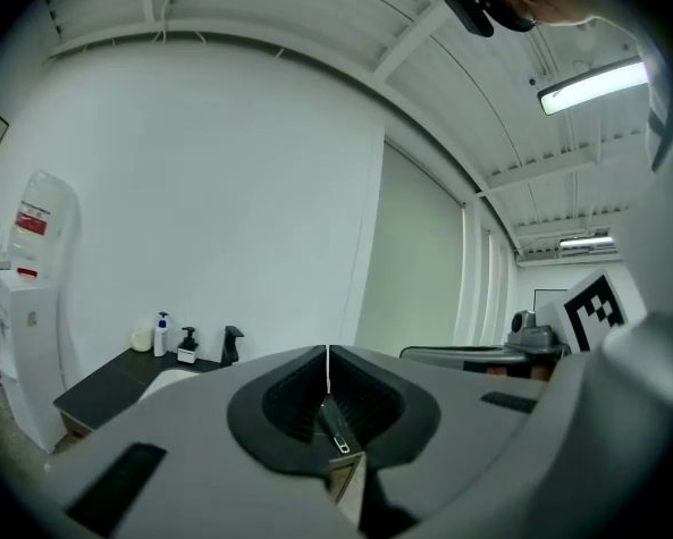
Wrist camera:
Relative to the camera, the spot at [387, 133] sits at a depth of one hundred twenty-nine centimetres.
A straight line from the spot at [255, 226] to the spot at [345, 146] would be seventy-five centimetres long.
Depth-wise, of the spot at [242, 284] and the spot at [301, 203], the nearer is the spot at [242, 284].
